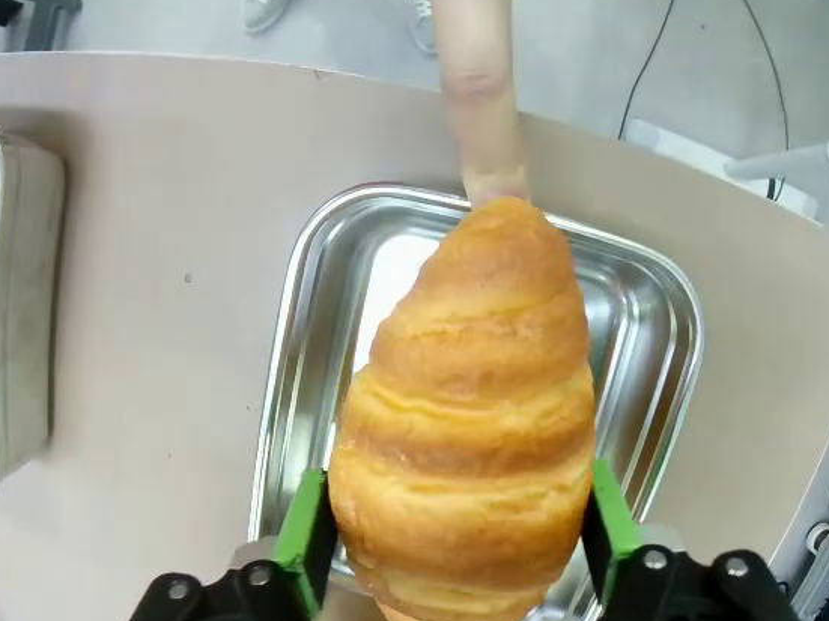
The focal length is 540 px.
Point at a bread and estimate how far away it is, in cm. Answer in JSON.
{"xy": [465, 441], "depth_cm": 10.2}
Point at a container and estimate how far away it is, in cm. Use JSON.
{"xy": [3, 184], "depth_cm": 16.1}
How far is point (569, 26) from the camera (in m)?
0.920
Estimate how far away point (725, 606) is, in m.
0.081
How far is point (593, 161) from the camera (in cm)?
18.9
